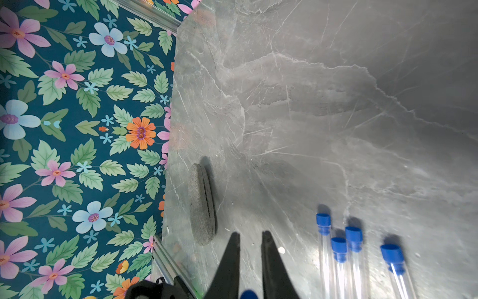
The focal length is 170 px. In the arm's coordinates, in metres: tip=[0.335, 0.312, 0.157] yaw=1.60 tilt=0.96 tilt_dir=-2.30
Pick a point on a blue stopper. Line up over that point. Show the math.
Blue stopper: pixel (339, 243)
Spot straight below the gripper: (338, 205)
Offset right in the image ~ 0.002 m
Offset up in the image ~ -0.035 m
Image right, in the arm's axes = (cos(yaw), sin(yaw)) = (cos(1.60), sin(1.60)) = (-0.029, 1.000)
Image up, in the arm's axes = (-sin(yaw), cos(yaw)) = (-1.000, -0.029)
Move = offset right * image right + offset up * image up = 0.002 * (-0.029, 1.000) + (-0.035) * (-1.000, -0.029) = (0.035, 0.003) m
Target = tip + move = (0.335, 0.312) + (0.035, 0.003) = (0.370, 0.315) m
Distance to move = sqrt(0.035**2 + 0.003**2) = 0.035 m
Lined up to begin with (within 0.02 m)? 0.035 >= 0.02, so no
